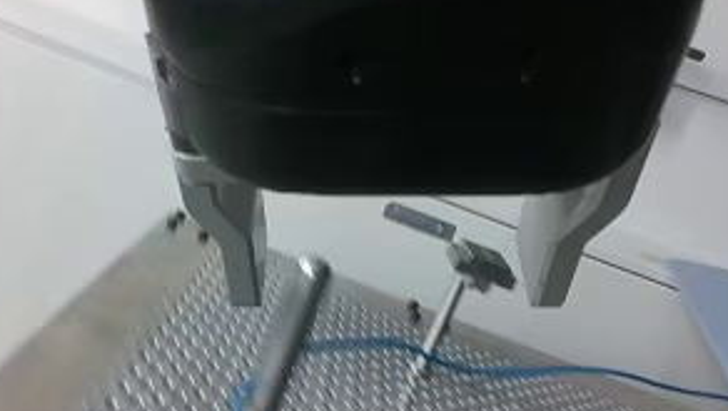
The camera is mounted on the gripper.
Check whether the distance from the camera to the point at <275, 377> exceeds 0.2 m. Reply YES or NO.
YES.

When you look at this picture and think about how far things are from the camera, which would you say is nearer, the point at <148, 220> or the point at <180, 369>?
The point at <180, 369>.

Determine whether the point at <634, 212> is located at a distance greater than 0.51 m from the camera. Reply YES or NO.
YES.

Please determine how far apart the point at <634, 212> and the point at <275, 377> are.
About 1.092 m.

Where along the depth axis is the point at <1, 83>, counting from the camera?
About 1.147 m.

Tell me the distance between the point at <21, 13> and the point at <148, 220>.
About 0.353 m.

